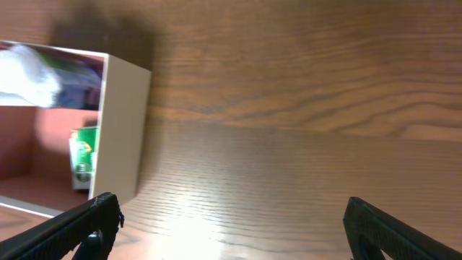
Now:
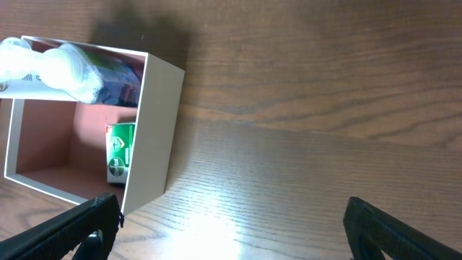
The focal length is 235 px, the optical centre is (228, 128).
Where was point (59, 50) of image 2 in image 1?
[10, 52]
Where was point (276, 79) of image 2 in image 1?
[242, 77]
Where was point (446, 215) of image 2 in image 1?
[401, 199]
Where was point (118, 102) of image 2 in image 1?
[81, 106]
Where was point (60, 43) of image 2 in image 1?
[11, 45]
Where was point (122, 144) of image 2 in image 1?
[88, 149]
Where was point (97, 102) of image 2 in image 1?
[57, 106]
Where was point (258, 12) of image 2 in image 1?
[221, 12]
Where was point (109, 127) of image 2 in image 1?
[73, 132]
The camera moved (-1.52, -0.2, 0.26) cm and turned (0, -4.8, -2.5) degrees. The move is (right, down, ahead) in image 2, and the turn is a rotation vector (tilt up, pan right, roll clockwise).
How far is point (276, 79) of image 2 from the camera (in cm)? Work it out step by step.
Same point in image 1: (242, 77)
Lens distortion: small
With the camera's turn undone = (242, 77) rotated by (0, 4.8, 2.5) degrees = (264, 78)
Parallax in x = 264 - 276 = -12 px
Pixels from centre = 264 - 228 = 36 px
Depth = (focal length × move right - pixels from centre × move ahead) / parallax = (235 × (-1.52) - 36 × 0.26) / (-12) = (-357.2 - 9.36) / (-12) = -366.56 / (-12) = 30.5 cm
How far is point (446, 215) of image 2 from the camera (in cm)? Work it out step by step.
Same point in image 1: (401, 199)
Lens distortion: small
With the camera's turn undone = (401, 199) rotated by (0, 4.8, 2.5) degrees = (430, 212)
Parallax in x = 430 - 446 = -16 px
Pixels from centre = 430 - 228 = 202 px
Depth = (focal length × move right - pixels from centre × move ahead) / parallax = (235 × (-1.52) - 202 × 0.26) / (-16) = (-357.2 - 52.52) / (-16) = -409.72 / (-16) = 25.6 cm
